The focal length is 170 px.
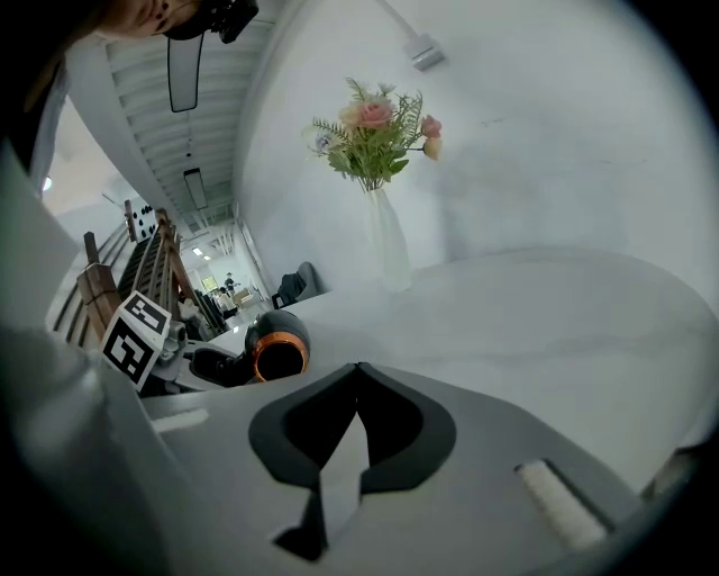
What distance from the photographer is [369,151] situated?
0.227 m

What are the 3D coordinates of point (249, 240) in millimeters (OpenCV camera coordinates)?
(-2028, -802, 2760)

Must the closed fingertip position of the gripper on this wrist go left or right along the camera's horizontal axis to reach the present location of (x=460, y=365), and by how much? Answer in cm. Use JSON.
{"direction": "right", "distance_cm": 10.5}

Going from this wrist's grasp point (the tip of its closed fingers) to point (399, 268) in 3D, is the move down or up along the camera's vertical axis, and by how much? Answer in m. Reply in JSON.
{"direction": "up", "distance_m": 0.083}

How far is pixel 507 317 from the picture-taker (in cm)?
16.7

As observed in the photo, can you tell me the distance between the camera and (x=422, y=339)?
19.9cm

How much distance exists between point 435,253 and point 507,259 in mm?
231

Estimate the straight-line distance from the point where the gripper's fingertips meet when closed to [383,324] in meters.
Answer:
0.164

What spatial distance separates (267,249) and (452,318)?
2240 mm

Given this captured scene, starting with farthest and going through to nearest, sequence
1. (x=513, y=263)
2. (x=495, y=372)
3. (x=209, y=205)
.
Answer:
(x=209, y=205), (x=513, y=263), (x=495, y=372)

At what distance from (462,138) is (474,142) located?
0.033 m

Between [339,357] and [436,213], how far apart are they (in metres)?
0.459

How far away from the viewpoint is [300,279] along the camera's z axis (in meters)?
1.351

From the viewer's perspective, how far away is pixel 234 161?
1804 millimetres

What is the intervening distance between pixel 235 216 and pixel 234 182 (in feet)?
3.919

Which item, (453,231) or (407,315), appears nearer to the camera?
(407,315)

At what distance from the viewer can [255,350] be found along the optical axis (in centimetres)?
14.9

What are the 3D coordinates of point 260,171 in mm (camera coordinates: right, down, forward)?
(-896, -1004, 1229)

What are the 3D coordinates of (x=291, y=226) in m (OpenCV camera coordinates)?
(-0.517, -0.431, 1.195)

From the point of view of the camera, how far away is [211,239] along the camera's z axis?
11.042ft

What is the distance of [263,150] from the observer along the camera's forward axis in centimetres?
102.9

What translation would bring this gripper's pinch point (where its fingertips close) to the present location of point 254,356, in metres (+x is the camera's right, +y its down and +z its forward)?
(-0.100, 0.020, 0.041)

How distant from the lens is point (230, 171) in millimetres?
2102

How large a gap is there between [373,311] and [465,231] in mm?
344

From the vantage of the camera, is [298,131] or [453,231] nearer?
[453,231]

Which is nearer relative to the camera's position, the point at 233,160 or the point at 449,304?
the point at 449,304

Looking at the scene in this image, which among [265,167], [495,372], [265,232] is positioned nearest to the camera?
[495,372]
